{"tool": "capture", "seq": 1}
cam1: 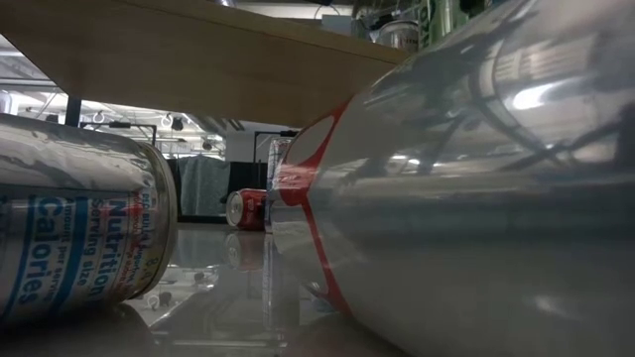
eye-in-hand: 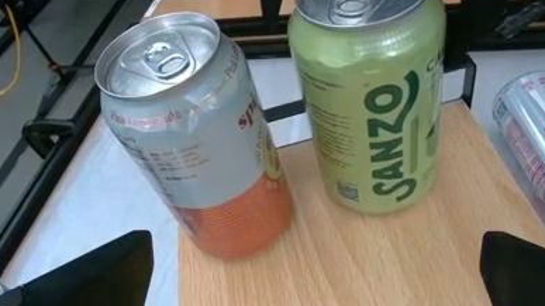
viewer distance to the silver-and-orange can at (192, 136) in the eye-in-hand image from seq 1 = 0.180 meters
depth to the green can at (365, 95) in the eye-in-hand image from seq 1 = 0.185 meters
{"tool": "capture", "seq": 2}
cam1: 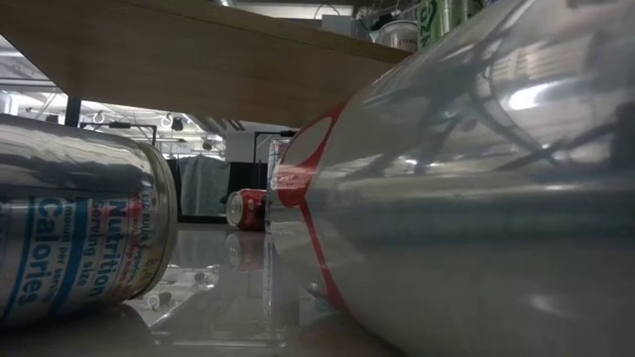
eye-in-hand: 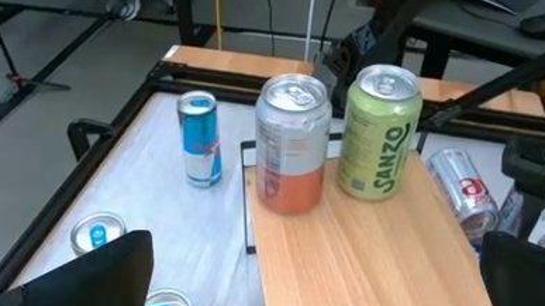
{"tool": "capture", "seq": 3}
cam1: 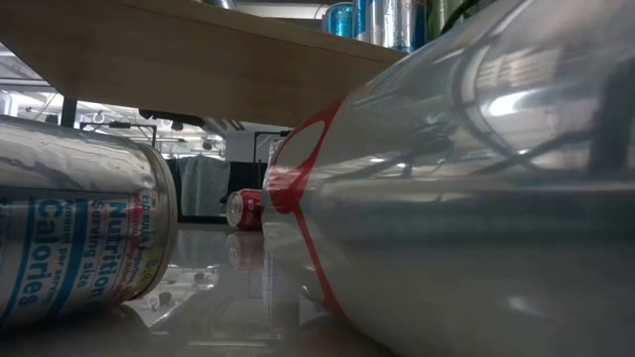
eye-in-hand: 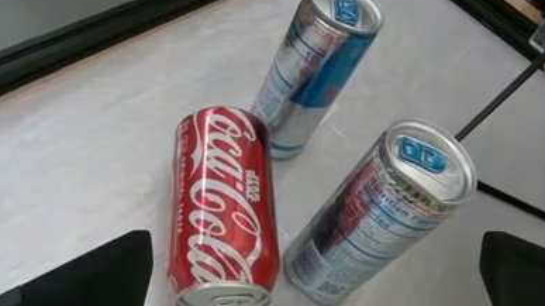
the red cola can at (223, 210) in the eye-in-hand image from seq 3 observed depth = 0.247 meters
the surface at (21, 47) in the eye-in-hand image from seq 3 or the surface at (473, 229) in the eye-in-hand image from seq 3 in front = the surface at (21, 47) in the eye-in-hand image from seq 3
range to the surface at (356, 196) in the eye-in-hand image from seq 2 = 0.451 meters
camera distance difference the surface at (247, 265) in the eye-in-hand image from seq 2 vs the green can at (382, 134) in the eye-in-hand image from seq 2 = 0.177 meters
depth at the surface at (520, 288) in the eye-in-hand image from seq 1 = 0.089 meters
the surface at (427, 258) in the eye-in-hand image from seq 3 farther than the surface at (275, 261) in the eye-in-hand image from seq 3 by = 0.111 meters
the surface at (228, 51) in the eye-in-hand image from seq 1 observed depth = 0.187 meters
